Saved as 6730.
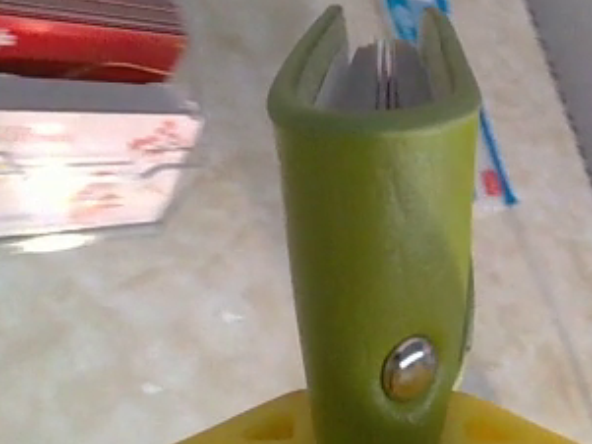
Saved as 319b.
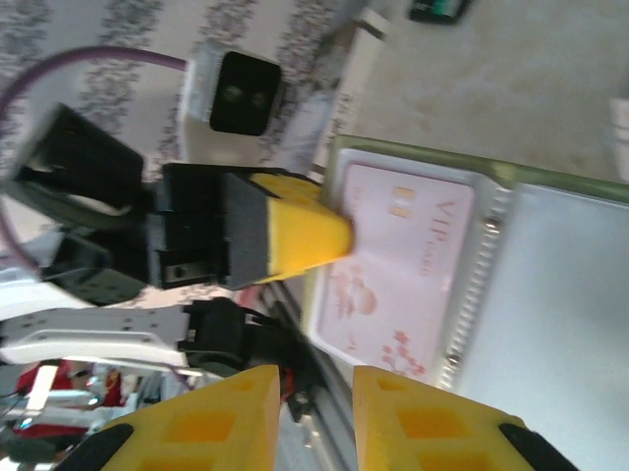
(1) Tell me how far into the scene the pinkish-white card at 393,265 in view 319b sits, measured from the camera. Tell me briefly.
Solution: 6.2 inches from the camera.
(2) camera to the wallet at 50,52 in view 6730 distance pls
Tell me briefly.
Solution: Estimated at 10.9 inches.
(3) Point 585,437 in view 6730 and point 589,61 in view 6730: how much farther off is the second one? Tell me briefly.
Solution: By about 7.5 inches.
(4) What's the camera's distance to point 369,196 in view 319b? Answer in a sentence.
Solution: That's 6.4 inches.
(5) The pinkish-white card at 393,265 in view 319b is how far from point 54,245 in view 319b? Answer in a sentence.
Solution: That's roughly 11.0 inches.
